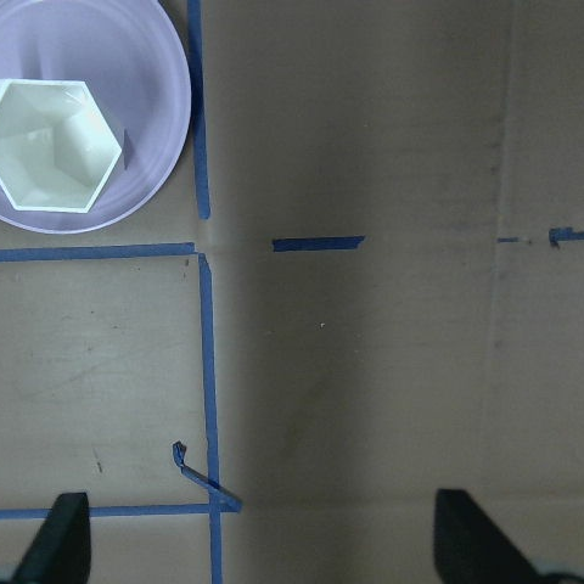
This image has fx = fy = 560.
measured fingertip distance to the plate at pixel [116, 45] = 36.8cm
